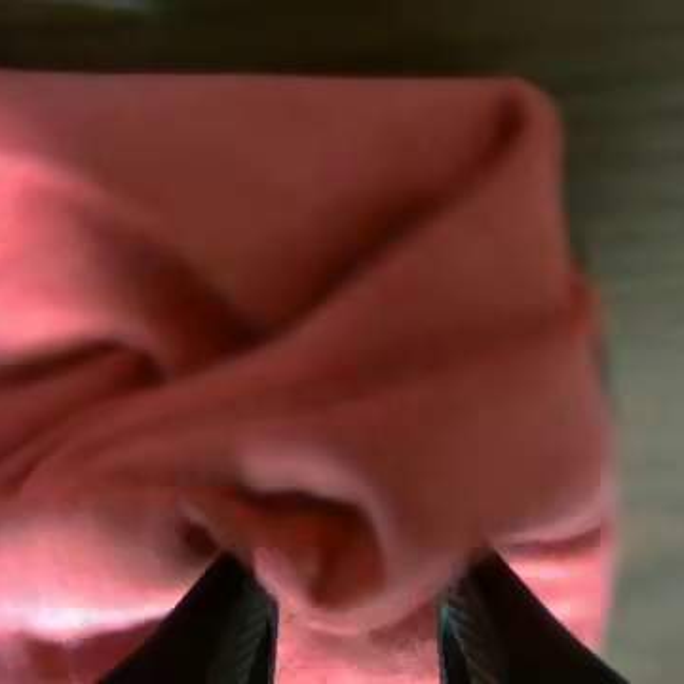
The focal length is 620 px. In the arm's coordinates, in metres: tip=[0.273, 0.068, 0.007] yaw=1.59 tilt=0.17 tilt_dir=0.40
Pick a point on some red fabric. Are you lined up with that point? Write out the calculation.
Red fabric: pixel (236, 341)
Spot straight below the gripper: (350, 565)
Gap right in the picture ~ -0.014 m
Gap up in the picture ~ 0.034 m
Picture right, in the arm's axes = (cos(yaw), sin(yaw)) = (cos(1.59), sin(1.59)) = (-0.019, 1.000)
Picture up, in the arm's axes = (-sin(yaw), cos(yaw)) = (-1.000, -0.019)
Move = gap right * picture right + gap up * picture up = -0.014 * (-0.019, 1.000) + 0.034 * (-1.000, -0.019) = (-0.034, -0.015) m
New position = tip + move = (0.273, 0.068) + (-0.034, -0.015) = (0.239, 0.053) m
Distance to move = sqrt((-0.034)**2 + (-0.015)**2) = 0.037 m
Lined up (within 0.02 m)? 0.037 >= 0.02, so no
